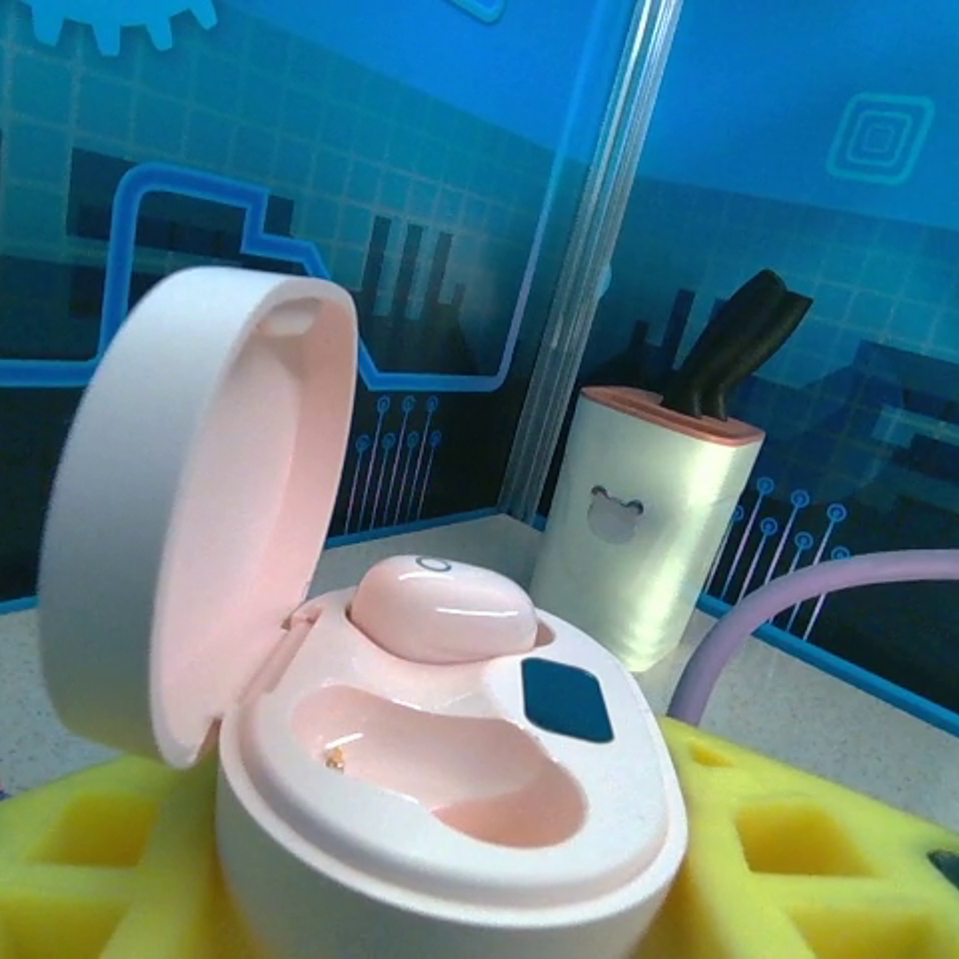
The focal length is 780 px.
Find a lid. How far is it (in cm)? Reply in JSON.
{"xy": [148, 620], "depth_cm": 4.6}
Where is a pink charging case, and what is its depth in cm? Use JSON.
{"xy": [420, 810], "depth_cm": 5.5}
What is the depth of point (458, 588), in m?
0.086
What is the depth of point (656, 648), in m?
0.637
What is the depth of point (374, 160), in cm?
64.4
